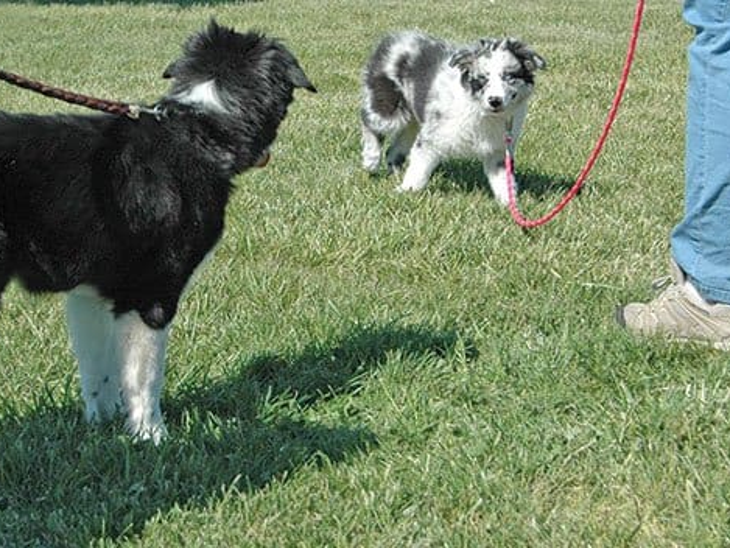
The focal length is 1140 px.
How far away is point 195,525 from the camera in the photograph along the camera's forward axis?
3.03 meters

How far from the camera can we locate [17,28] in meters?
18.6

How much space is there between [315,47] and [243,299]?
33.5 feet

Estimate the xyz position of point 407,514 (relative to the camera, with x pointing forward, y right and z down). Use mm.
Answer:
(3086, 113, 648)

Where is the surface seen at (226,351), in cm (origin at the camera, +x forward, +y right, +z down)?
(431, -52, 29)

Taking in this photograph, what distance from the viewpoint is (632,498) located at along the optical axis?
10.2 ft

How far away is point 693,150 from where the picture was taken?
407 cm

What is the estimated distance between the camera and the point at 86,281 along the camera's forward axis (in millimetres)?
3366

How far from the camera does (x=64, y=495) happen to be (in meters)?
3.17

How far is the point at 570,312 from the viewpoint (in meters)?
4.63

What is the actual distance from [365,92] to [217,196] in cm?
481

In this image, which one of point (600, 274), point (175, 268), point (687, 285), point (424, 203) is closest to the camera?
point (175, 268)

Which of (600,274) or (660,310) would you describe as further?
(600,274)

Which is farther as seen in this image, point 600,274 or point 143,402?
point 600,274

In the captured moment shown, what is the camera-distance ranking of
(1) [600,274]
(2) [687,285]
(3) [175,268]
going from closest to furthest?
(3) [175,268] → (2) [687,285] → (1) [600,274]

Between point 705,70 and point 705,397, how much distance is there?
1151mm

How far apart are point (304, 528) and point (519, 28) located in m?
15.1

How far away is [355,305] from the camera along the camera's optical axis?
4.79 meters

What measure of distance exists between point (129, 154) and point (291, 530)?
1255 mm

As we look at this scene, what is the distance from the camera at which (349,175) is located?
7.45 meters

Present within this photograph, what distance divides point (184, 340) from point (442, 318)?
105 centimetres

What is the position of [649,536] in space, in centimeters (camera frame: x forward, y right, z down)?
(290, 71, 66)
